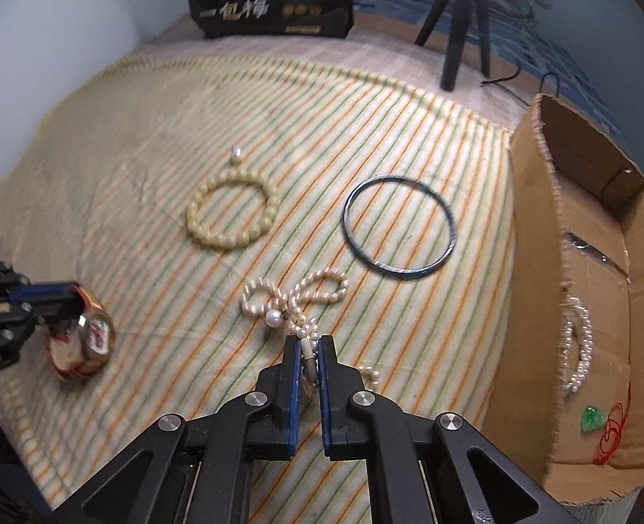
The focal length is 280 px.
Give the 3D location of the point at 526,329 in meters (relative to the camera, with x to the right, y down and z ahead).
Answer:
(0.100, 0.031, 0.108)

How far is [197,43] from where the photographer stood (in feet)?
1.01

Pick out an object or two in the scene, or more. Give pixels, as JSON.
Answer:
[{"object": "white pearl necklace", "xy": [301, 292]}, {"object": "yellow bead bracelet", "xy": [233, 214]}, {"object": "black printed box", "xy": [268, 2]}, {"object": "dark bangle", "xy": [399, 225]}, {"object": "open cardboard box", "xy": [589, 287]}, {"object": "pearl string", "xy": [578, 351]}]

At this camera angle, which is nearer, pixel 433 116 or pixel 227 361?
pixel 227 361

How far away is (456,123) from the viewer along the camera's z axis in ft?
0.67

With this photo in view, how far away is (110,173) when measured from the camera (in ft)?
0.62

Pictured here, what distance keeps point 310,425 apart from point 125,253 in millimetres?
158

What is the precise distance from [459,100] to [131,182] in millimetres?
316

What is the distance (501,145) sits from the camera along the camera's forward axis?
199 millimetres

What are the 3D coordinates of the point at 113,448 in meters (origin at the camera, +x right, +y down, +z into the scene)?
(-0.124, 0.111, 0.105)

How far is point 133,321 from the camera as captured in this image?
13.9 cm

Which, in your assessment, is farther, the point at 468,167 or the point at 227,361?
the point at 468,167

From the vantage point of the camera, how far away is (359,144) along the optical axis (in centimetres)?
19.1

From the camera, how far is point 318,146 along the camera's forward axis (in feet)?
0.62

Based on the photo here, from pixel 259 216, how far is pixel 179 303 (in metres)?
0.07

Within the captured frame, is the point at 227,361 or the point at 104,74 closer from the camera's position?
the point at 227,361

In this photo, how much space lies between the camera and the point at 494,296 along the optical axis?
0.14m

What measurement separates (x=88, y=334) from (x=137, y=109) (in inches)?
9.73
